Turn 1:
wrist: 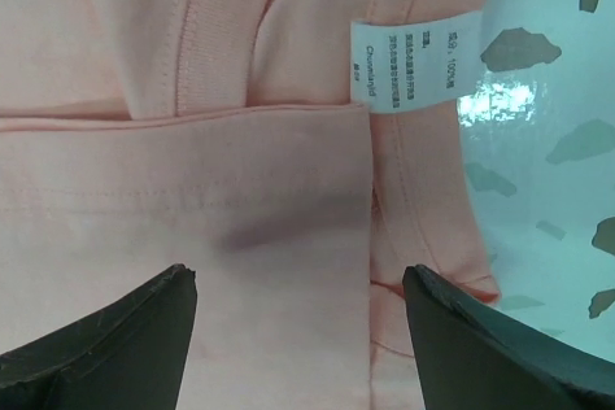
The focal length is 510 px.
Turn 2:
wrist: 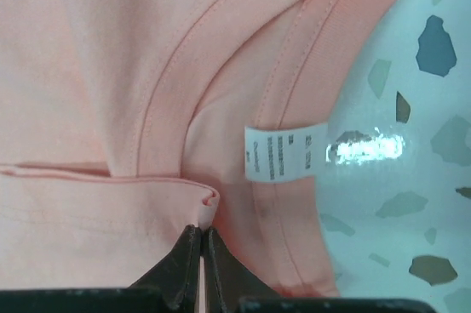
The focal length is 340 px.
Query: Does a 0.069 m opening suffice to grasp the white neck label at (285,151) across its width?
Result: Yes
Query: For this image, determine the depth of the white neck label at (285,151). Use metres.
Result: 0.14
